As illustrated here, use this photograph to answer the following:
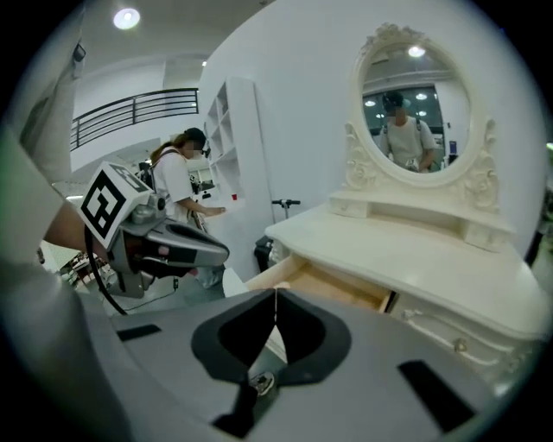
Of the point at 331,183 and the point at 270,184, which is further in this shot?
the point at 270,184

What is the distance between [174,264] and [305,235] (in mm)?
381

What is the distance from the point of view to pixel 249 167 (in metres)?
0.99

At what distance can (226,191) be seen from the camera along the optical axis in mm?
1527

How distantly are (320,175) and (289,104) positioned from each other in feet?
1.74

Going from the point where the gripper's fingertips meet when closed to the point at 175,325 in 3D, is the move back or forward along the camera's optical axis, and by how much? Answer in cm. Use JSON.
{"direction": "back", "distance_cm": 6.4}

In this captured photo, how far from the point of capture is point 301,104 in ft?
2.06

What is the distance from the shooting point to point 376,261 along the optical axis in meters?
0.26

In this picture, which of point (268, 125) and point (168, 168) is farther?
point (268, 125)

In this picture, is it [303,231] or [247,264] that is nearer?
[303,231]

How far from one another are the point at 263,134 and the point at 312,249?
3.402ft

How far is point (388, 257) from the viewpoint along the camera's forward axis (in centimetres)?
25.6

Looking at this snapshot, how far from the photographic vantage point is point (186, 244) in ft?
0.42

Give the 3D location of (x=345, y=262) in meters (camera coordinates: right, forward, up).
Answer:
(0.157, 0.280, -0.095)

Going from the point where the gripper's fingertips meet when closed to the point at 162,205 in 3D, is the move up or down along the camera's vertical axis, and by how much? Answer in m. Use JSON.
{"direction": "up", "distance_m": 0.077}

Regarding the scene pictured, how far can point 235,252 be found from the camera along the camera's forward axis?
1.08 metres

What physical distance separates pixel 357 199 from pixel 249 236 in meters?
0.90

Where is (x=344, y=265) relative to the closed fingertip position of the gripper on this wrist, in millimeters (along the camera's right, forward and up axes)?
(161, 172, -47)

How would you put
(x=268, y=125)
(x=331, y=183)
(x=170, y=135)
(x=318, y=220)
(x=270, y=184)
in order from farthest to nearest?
(x=170, y=135)
(x=270, y=184)
(x=268, y=125)
(x=331, y=183)
(x=318, y=220)

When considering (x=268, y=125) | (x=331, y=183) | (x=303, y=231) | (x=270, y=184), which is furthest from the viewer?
(x=270, y=184)

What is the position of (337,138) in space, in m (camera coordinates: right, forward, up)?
(0.305, 0.572, 0.433)

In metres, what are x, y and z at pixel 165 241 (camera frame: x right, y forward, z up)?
(-0.120, 0.113, -0.020)

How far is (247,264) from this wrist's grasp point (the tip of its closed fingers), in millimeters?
1153

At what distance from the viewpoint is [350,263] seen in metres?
0.27

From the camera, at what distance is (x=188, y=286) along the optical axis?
126.4 centimetres

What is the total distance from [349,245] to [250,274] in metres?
1.08

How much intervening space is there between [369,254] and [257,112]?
1.26 meters
